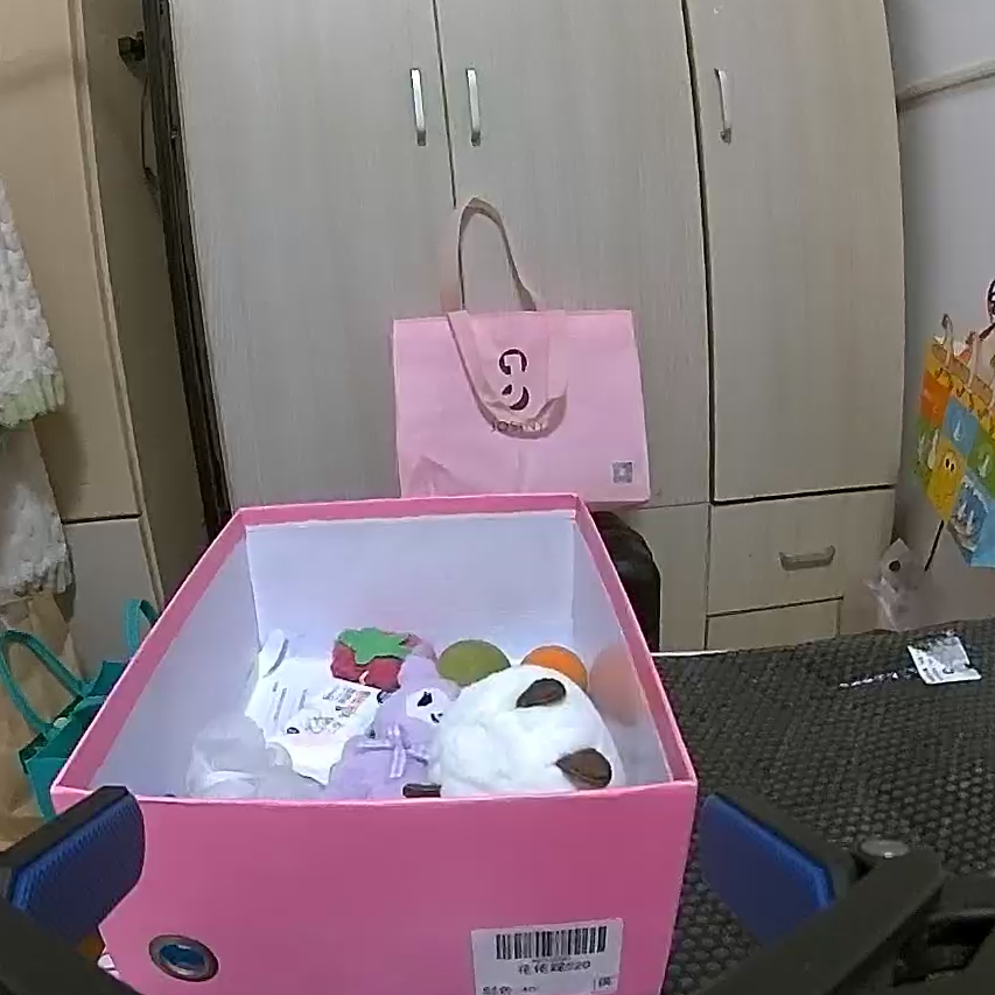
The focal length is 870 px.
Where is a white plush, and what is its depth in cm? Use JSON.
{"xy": [523, 741], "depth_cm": 30.3}
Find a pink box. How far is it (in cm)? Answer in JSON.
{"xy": [391, 897], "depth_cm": 25.8}
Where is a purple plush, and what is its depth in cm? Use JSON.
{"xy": [396, 727], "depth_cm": 41.1}
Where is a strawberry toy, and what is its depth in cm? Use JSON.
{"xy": [377, 653], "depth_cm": 47.8}
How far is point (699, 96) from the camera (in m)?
1.01
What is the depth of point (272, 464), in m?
1.19
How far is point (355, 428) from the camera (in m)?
1.17
